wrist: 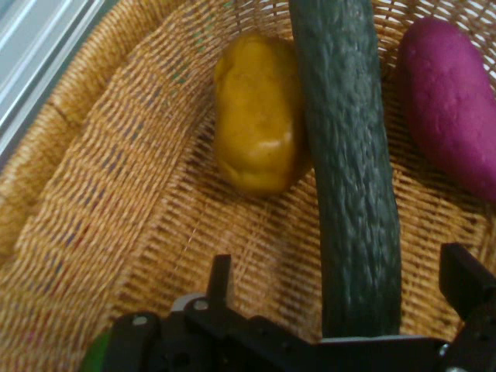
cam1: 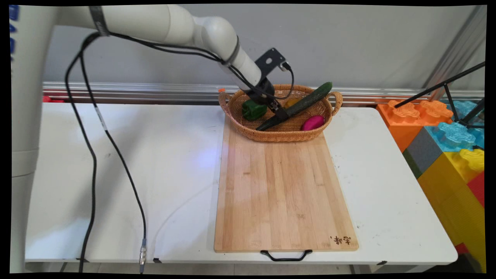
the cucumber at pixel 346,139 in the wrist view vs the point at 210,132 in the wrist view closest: The cucumber at pixel 346,139 in the wrist view.
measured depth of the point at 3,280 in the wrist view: 22.5 cm.
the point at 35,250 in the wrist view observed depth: 23.3 cm.
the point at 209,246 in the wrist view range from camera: 25.6 cm.
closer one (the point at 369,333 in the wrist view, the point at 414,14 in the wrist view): The point at 369,333 in the wrist view.
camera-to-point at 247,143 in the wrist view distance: 21.9 cm.
